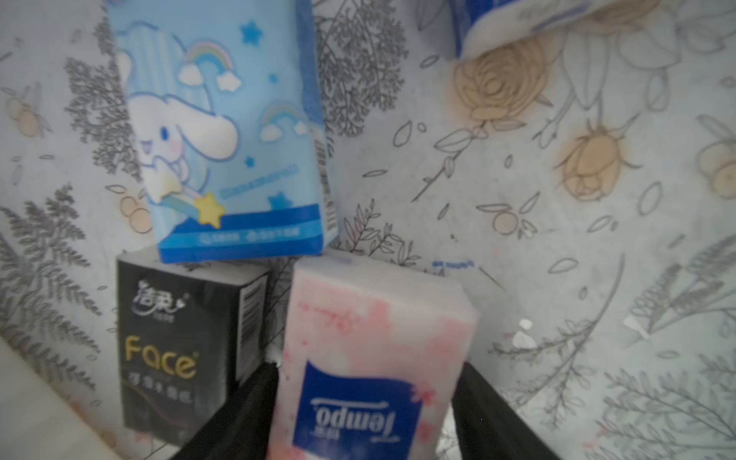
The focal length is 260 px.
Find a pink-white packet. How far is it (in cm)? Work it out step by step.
Position in the image: (381, 323)
Opposite edges: (283, 352), (457, 377)
Apparent size = √((457 - 283)² + (377 - 352)²) = 176 px
Real size ≈ 4.7 cm
Distance = focal length · real size / apparent size = 260 · 4.7 / 176 = 6.9 cm
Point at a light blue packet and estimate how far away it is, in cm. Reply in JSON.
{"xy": [218, 63], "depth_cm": 6.4}
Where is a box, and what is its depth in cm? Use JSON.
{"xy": [190, 309], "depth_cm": 8.2}
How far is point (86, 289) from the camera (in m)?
0.114
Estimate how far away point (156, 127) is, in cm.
6.8
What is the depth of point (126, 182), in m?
0.104
